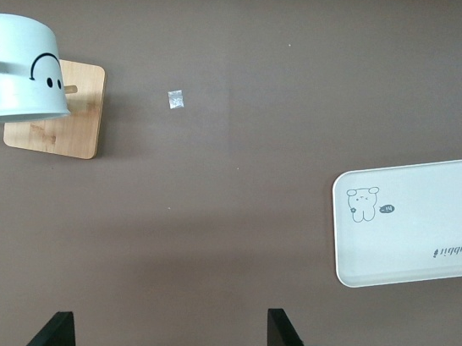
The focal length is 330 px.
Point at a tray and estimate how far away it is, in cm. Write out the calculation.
Position in the image: (398, 213)
Opposite edges: (394, 167), (405, 281)
Size in the image = √((405 − 394)² + (281 − 167)²) = 115 px
Actual size ≈ 21.4 cm
Distance = focal length × actual size / size in the image = 330 × 21.4 / 115 = 61.4 cm
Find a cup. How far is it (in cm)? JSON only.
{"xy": [13, 84], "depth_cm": 29.0}
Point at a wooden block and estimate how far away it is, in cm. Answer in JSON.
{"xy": [71, 135], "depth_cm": 56.4}
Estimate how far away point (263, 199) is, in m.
0.591
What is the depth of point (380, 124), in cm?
57.7
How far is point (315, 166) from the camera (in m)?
0.585
